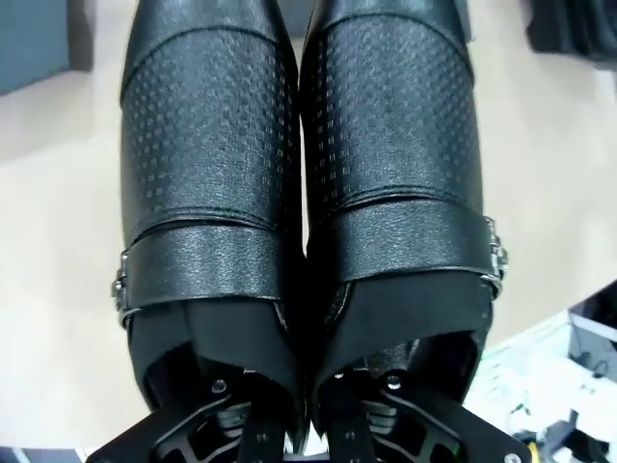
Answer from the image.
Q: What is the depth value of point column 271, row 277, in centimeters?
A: The depth is 10.0 centimeters.
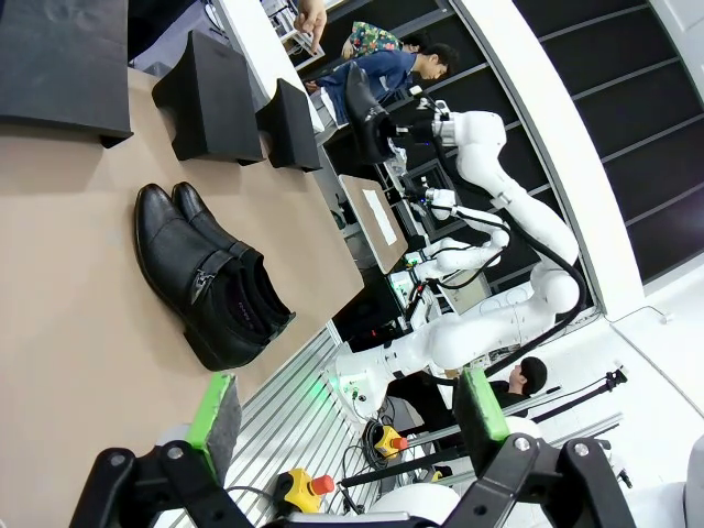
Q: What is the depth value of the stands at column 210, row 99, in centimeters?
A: The depth is 62.8 centimeters.
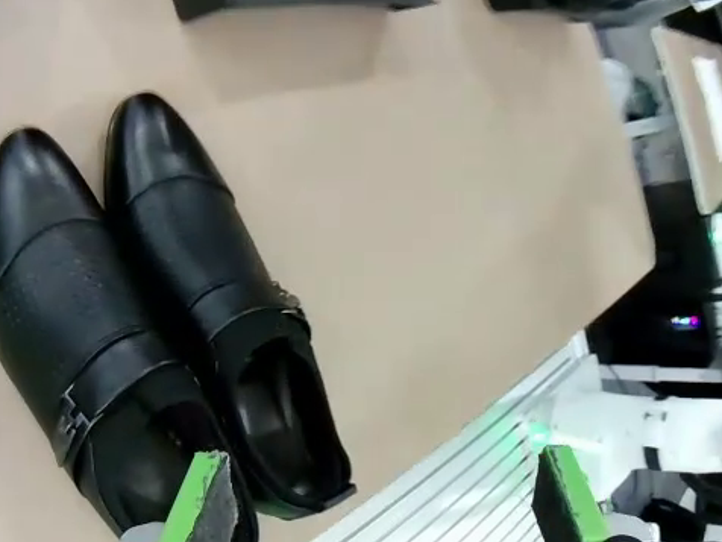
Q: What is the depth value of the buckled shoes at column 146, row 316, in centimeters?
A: The depth is 25.6 centimeters.
